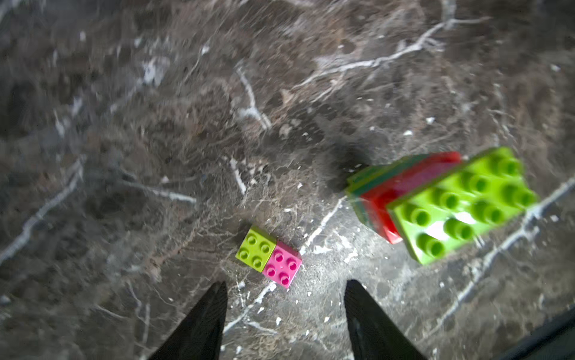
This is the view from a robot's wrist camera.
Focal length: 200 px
> Which direction, right or left, takes the gripper closer to the lime green brick at (482, 194)?
[A] right
[B] left
[A] right
> Would the gripper be moving toward the red toy brick at (418, 175) if it traveled left?
[A] Yes
[B] No
[B] No
> With respect to the camera, is the red toy brick at (418, 175) moved farther or closer when it's brought to the pink brick at (282, 266)?
[A] closer
[B] farther
[B] farther
> Say whether the pink brick at (282, 266) appears up or down from the red toy brick at (418, 175) in the image.
[A] down
[B] up
[A] down
> depth check: moving the lime green brick at (482, 194) to the pink brick at (282, 266), does it go closer to the camera or farther from it?
[A] closer
[B] farther
[B] farther
> Which side of the image would the red toy brick at (418, 175) move toward on its way to the pink brick at (282, 266), the left or the right?
[A] right
[B] left
[B] left
